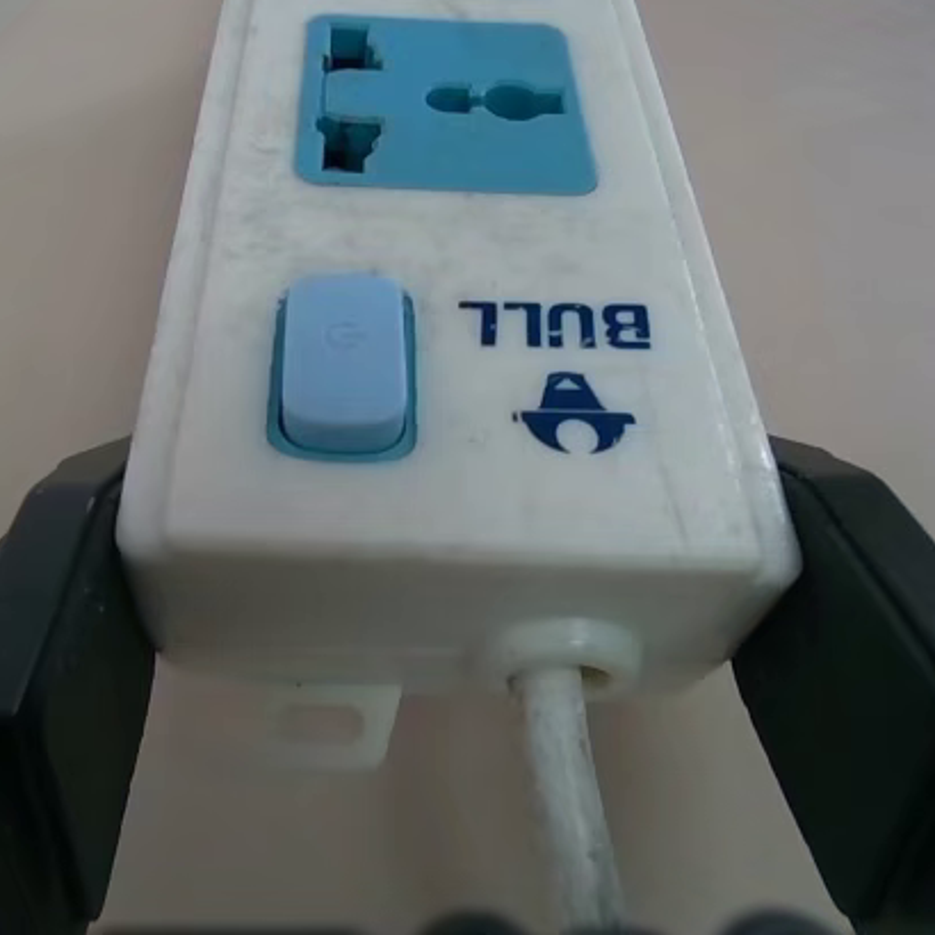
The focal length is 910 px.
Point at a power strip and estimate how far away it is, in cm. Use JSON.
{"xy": [448, 445], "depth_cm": 7.7}
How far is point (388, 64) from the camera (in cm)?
11.2
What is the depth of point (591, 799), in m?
0.08
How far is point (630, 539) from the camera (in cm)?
7.1
